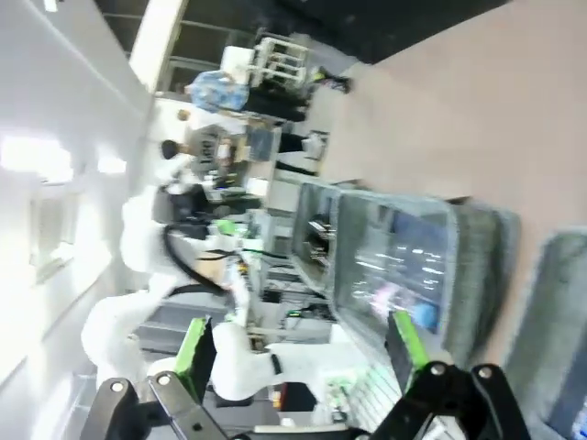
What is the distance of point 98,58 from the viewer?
279.6cm

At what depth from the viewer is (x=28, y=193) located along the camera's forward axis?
2001 millimetres

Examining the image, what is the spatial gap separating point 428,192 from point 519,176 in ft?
0.60

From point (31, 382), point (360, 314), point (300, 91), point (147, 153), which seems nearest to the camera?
point (360, 314)

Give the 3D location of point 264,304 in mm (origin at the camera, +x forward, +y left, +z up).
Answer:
(2459, 225, -598)

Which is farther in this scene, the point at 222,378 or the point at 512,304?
the point at 222,378

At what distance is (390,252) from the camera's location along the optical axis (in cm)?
56.8

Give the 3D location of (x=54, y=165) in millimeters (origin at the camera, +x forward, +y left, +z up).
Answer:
(2373, 2144, 545)

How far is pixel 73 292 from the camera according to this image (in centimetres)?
303.7

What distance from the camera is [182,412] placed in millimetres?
80

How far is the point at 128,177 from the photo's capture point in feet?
15.61

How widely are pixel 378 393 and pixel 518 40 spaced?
2.653ft

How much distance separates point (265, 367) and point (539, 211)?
740mm

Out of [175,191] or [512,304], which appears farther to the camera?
[175,191]

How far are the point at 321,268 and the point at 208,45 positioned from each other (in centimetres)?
514.0

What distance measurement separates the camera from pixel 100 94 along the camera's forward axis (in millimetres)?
3110

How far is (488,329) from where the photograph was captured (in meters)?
0.34

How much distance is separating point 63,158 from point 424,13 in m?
3.15

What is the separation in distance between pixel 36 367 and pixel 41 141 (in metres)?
1.97

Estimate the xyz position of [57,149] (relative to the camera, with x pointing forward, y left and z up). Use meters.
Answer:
(2.378, 2.132, 0.688)

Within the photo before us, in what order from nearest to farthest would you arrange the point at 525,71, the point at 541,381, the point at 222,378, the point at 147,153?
1. the point at 541,381
2. the point at 525,71
3. the point at 222,378
4. the point at 147,153

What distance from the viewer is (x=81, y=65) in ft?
8.07

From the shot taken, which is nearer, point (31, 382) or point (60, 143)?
point (31, 382)
